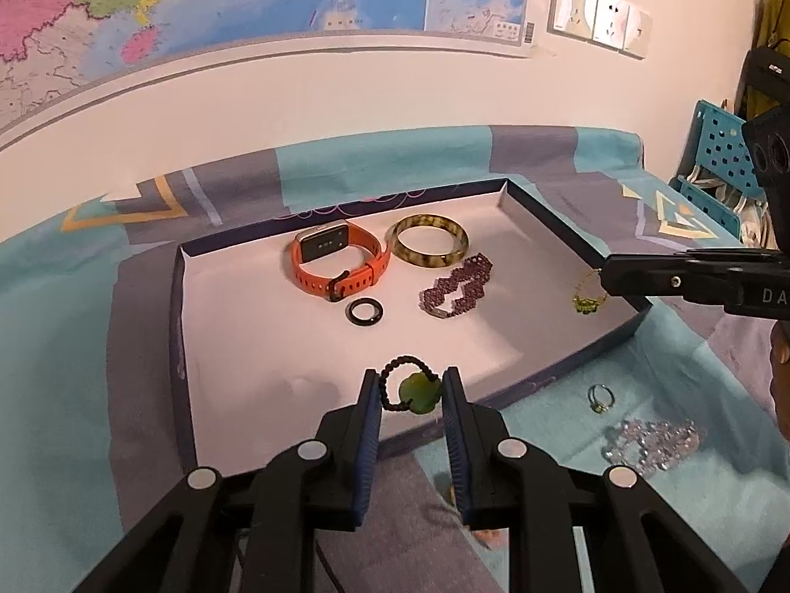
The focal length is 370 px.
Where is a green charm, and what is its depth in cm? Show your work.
Position in the image: (417, 387)
Edges: (411, 411), (426, 376)
Size in the image = sqrt((426 - 411)^2 + (411 - 376)^2) = 38 px
Physical size: about 1.4 cm
Distance = focal length * physical size / size in the image = 370 * 1.4 / 38 = 13.6 cm
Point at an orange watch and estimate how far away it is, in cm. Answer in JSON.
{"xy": [327, 239], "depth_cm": 26.8}
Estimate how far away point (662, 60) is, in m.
0.467
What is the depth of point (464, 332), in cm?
23.3
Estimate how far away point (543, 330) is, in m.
0.239
